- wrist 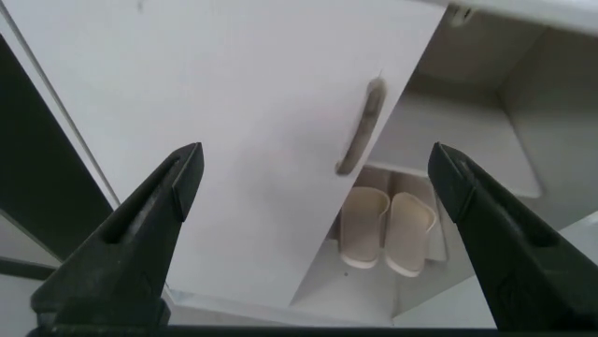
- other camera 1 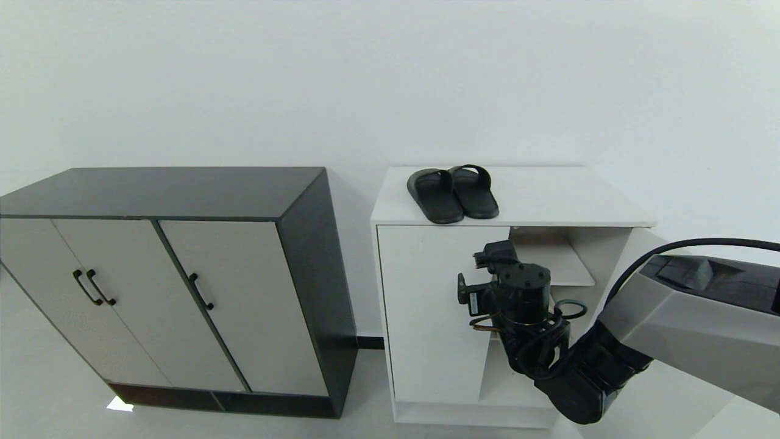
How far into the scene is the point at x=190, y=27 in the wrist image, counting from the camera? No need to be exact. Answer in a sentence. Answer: The camera is 8 in from the point at x=190, y=27 in the wrist image.
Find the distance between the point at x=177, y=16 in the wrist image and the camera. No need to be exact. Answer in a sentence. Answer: I'd say 8 in.
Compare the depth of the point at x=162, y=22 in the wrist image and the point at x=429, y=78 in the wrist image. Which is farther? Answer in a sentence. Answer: My answer is the point at x=429, y=78 in the wrist image.
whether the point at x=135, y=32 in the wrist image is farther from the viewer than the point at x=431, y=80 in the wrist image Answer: no
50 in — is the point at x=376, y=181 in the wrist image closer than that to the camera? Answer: yes
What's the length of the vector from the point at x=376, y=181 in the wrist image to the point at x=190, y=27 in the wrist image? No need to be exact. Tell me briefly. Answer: Around 16 in.
